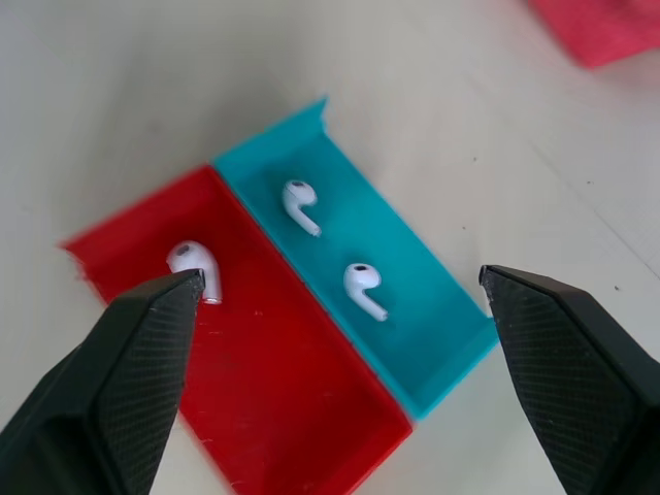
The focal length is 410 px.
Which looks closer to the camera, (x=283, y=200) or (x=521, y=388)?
(x=521, y=388)

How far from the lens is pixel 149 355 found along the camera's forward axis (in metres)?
0.071

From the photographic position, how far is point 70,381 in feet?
0.194

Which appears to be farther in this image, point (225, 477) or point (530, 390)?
point (225, 477)

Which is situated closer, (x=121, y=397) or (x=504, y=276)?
(x=121, y=397)

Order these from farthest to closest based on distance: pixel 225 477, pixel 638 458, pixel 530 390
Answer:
pixel 225 477
pixel 530 390
pixel 638 458

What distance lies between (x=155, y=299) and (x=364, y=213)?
18.1cm

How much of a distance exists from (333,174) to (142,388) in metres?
0.196

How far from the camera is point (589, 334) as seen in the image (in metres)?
0.065

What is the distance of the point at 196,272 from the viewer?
105 millimetres

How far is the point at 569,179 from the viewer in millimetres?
283

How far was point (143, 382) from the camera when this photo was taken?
0.225 feet

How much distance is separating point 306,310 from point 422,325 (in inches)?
2.52

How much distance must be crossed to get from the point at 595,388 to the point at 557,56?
0.337 m

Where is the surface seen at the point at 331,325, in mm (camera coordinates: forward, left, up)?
(199, -4, -38)

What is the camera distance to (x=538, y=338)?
0.255ft

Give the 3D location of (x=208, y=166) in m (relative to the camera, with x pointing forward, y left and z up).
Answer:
(0.204, 0.057, 0.040)

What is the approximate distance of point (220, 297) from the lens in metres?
0.202

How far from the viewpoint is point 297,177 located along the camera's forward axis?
241 mm

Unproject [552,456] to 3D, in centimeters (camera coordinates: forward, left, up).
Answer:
(7.4, -4.2, -3.8)

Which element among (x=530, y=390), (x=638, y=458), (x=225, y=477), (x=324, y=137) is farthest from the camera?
(x=324, y=137)

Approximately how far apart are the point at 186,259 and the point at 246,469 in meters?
0.099

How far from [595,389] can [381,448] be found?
140 millimetres
